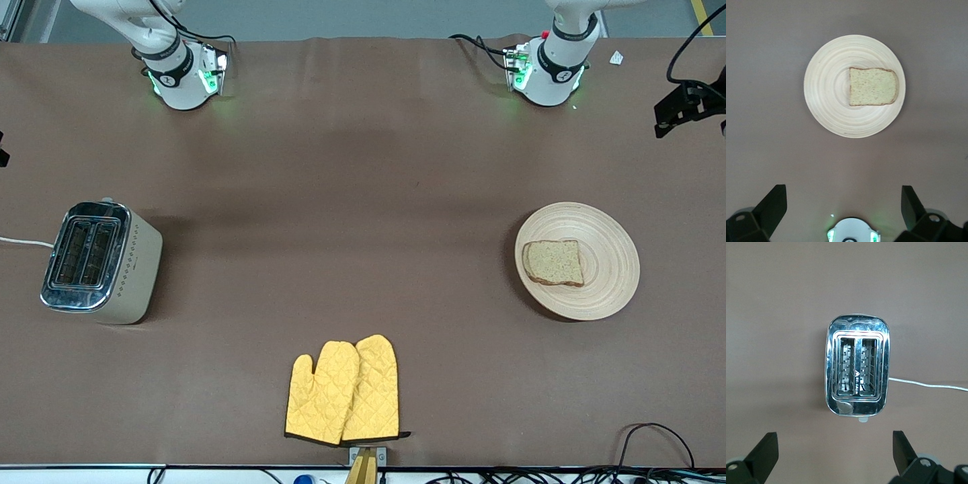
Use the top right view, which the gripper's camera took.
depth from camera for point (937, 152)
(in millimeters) Estimated at 634 millimeters.
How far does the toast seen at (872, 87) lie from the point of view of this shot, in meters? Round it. The toast seen at (872, 87) sits about 0.58 meters away.
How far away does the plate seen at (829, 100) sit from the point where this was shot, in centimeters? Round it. Approximately 62 centimeters.
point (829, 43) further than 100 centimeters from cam nope
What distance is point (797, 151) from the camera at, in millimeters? I'd say 693 millimeters.
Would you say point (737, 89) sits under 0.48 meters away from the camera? nope
